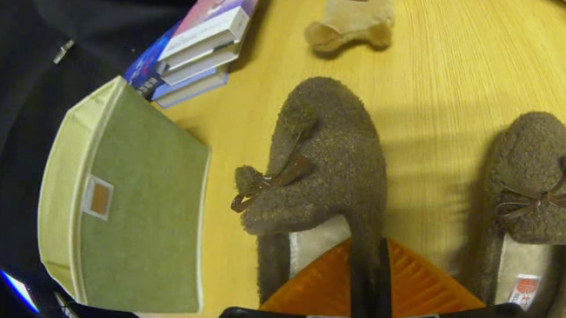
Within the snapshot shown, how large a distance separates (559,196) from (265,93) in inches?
15.11

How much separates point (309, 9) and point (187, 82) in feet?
0.901

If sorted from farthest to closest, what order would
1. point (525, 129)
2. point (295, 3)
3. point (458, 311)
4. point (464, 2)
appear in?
point (295, 3) > point (464, 2) > point (525, 129) > point (458, 311)

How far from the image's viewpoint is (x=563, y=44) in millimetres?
196

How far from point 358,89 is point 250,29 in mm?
328

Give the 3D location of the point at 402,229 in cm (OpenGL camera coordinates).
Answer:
(10.5, -7.7, -23.8)

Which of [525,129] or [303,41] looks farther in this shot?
[303,41]

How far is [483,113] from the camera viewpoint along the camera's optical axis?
233 millimetres

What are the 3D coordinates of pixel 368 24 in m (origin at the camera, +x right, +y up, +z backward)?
(0.100, 0.199, -0.318)

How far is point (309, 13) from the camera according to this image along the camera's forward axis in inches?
18.32

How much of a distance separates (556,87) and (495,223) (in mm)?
215

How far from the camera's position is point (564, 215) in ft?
0.356

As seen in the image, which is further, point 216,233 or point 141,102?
point 216,233

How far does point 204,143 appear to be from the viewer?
42.8 centimetres

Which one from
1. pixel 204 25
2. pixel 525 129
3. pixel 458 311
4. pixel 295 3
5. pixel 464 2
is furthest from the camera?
pixel 295 3

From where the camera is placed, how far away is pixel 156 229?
297 mm

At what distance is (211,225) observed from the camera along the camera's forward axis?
35.8cm

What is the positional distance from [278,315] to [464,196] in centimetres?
21.5

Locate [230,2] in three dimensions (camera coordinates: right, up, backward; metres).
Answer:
(-0.114, 0.302, -0.427)

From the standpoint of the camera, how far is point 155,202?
306 mm

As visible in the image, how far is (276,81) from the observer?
0.412m

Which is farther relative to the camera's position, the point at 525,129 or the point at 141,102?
the point at 141,102

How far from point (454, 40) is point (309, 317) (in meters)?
0.375
